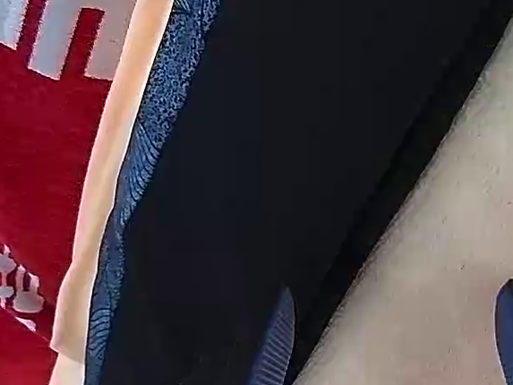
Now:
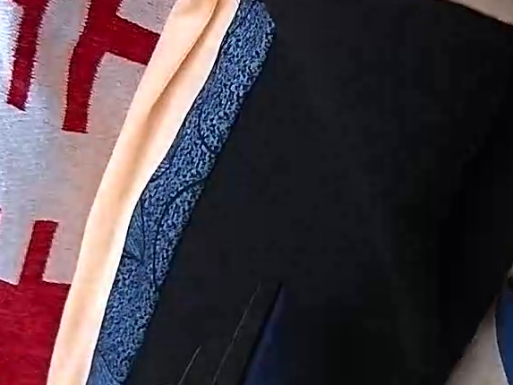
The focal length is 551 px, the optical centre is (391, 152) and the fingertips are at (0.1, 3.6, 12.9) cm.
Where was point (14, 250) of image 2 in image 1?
[58, 41]
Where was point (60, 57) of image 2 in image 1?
out of view
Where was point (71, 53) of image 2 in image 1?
out of view
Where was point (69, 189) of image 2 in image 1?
out of view
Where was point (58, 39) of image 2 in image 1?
out of view
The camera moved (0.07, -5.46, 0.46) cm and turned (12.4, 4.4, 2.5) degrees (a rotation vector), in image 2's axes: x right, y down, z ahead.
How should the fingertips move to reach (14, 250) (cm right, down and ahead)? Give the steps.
Match in image 1: (58, 41)
Lens distortion: too large to triangulate
Depth ≈ 25.9 cm
Right of the camera ≈ -21.7 cm
Down from the camera ≈ 5.6 cm
From the fingertips = (right, down, depth) - fingertips = (-21.7, 5.6, 25.9) - (0.1, 3.6, 12.9) = (-21.8, 2.0, 13.0) cm
Between the fingers? no
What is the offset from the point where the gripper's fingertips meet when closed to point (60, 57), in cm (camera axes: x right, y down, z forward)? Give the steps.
Match in image 1: out of view, so can't triangulate
Depth ≈ 22.7 cm
Right of the camera ≈ -15.9 cm
Down from the camera ≈ -4.5 cm
From the fingertips = (right, down, depth) - fingertips = (-15.9, -4.5, 22.7) - (0.1, 3.6, 12.9) = (-16.0, -8.1, 9.8) cm
Between the fingers? no
